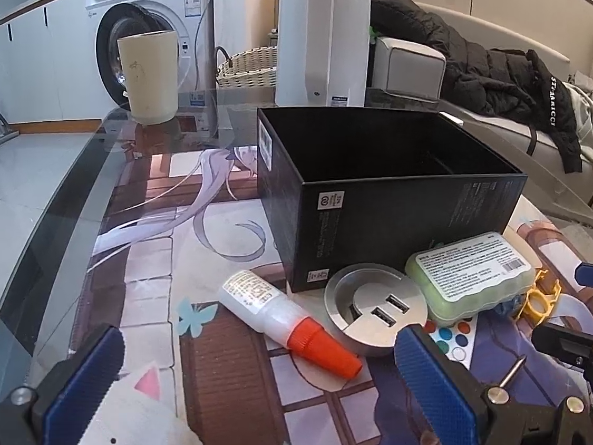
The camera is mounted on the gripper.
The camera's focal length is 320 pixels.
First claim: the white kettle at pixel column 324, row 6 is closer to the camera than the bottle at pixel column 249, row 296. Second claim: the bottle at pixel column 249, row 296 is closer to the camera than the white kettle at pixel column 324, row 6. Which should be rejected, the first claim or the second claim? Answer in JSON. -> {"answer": "the first claim"}
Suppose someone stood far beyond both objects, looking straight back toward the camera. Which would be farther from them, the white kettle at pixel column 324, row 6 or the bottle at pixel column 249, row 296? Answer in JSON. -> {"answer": "the bottle"}
